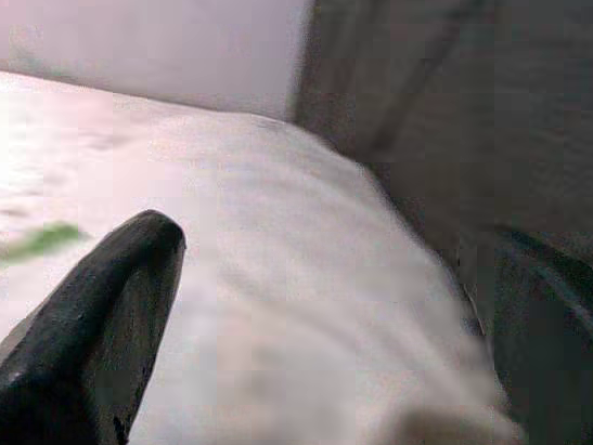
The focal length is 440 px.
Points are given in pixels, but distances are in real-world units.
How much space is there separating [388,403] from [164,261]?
0.117 m

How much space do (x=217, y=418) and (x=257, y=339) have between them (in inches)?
1.43

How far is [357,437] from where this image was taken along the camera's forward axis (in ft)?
0.518

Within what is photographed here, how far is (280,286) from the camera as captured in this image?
21.8 centimetres

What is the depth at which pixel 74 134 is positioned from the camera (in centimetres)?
89.4

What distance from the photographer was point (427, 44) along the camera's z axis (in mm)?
404

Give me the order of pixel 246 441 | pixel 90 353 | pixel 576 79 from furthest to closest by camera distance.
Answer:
pixel 576 79 → pixel 246 441 → pixel 90 353

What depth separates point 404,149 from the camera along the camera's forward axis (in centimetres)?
42.5

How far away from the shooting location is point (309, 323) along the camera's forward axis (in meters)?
0.198

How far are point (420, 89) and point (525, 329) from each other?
36.6 cm

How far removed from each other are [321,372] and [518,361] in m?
0.104

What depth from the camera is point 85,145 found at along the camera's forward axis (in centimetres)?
84.6

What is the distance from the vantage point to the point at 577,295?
7.1 centimetres

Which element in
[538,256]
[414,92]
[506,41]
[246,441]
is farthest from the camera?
[414,92]

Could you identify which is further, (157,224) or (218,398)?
(218,398)

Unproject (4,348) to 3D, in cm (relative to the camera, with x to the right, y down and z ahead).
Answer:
(-3.9, 1.7, 6.0)

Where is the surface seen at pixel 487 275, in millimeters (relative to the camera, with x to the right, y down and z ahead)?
(41, 11, 96)

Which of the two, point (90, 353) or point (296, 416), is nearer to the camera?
point (90, 353)

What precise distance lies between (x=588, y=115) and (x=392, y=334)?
141 mm

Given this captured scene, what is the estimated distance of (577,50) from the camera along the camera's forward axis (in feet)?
0.746

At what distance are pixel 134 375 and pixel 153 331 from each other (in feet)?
0.035

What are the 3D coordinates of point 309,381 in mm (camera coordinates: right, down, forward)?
(5, 61, 173)

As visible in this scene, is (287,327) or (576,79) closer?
(287,327)
